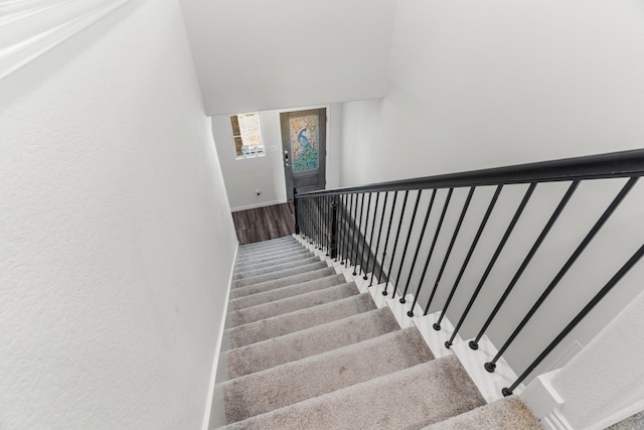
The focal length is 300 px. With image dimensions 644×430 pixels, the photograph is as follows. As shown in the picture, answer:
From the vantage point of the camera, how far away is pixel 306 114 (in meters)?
5.24

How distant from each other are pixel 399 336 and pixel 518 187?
1018 millimetres

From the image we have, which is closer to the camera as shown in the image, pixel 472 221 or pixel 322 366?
pixel 322 366

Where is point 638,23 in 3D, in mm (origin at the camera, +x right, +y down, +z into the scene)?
(1133, -684, 1066)

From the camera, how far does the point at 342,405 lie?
3.73ft

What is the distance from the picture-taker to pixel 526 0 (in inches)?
57.5

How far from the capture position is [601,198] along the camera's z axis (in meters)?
1.24

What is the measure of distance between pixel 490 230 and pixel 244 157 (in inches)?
171

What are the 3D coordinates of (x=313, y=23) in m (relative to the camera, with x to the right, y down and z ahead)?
(-0.08, -1.70, 2.65)

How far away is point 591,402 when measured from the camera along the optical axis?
75cm

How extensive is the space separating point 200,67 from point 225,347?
7.64ft

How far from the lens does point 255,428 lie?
1.12 m

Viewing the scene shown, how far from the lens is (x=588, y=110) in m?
1.26

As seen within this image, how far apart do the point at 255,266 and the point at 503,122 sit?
2.94 m

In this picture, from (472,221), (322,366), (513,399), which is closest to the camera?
(513,399)

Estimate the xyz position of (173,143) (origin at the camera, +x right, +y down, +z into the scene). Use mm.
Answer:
(-696, -335, 1396)

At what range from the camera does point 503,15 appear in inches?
63.2

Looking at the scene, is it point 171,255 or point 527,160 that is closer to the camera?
point 171,255

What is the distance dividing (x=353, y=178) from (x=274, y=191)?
174cm

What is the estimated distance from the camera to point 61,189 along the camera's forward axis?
20.8 inches

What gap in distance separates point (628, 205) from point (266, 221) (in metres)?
5.10

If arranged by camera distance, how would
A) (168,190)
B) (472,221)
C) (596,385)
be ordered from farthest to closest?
(472,221) > (168,190) > (596,385)
